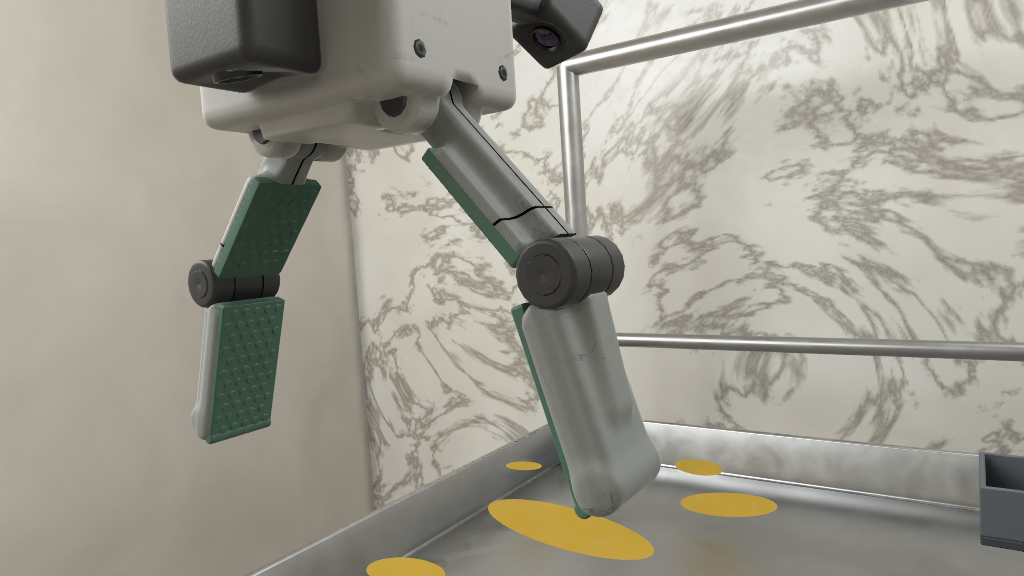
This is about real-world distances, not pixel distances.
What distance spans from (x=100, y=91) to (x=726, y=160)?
144.4cm

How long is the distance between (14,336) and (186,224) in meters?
0.463

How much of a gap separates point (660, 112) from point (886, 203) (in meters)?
0.524

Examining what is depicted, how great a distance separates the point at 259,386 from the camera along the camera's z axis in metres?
0.241

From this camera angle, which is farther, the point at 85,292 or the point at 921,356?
the point at 85,292

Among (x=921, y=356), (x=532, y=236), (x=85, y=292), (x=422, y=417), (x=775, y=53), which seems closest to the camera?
(x=532, y=236)

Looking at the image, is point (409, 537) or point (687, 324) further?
point (687, 324)

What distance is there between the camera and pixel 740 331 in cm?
154.0

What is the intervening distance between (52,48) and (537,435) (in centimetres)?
134.6

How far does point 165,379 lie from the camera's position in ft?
5.561

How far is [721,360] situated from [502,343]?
2.020 ft

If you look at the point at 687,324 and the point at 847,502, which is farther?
the point at 687,324

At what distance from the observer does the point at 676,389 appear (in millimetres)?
1639

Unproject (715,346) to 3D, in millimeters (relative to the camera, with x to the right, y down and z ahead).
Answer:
(370, 106, 1238)

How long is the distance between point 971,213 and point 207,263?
4.707 ft

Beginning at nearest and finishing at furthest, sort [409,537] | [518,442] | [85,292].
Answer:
[409,537], [518,442], [85,292]

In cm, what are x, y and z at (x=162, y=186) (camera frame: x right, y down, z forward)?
(-87.0, -25.3, 169.6)

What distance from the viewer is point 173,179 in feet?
5.641

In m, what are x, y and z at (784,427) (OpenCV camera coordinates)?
(0.603, 0.308, 1.506)

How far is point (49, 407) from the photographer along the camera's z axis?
148.2 centimetres

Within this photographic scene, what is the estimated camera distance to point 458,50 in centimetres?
17.0

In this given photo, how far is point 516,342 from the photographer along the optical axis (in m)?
1.888

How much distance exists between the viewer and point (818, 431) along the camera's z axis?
146.7 centimetres
